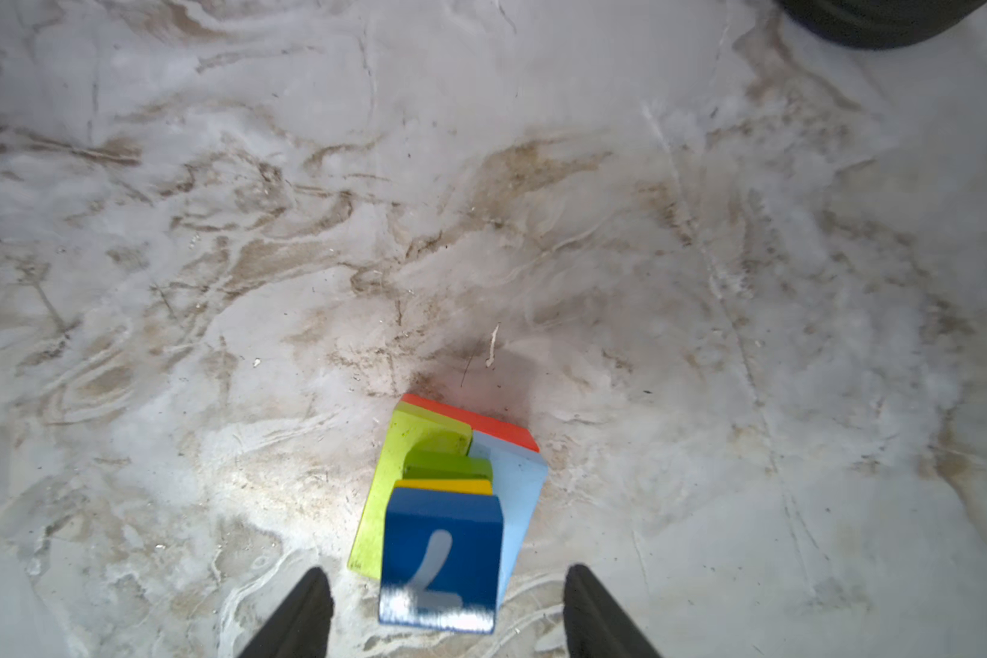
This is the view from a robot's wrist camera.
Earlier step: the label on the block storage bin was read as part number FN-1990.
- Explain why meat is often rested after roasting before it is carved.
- Resting helps the meat keep more of its juices when it is cut.
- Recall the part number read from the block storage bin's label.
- The part number on the storage bin's label was FN-1990.
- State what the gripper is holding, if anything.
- Nothing clearly gripped; the jaws look open
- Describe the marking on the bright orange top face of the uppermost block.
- The uppermost block's top face is dark blue rather than orange, and it has a pale, slanted stroke on it.
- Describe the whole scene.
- Two dark gripper fingers reach in from the bottom edge on either side of a small stack of colorful blocks, with a dark blue face on top and green, yellow, red and light blue faces below. The stack sits on a pale, marbled surface with brown veining. Part of a dark, rounded object shows in the top right corner.
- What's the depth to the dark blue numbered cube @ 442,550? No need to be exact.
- 0.10 m
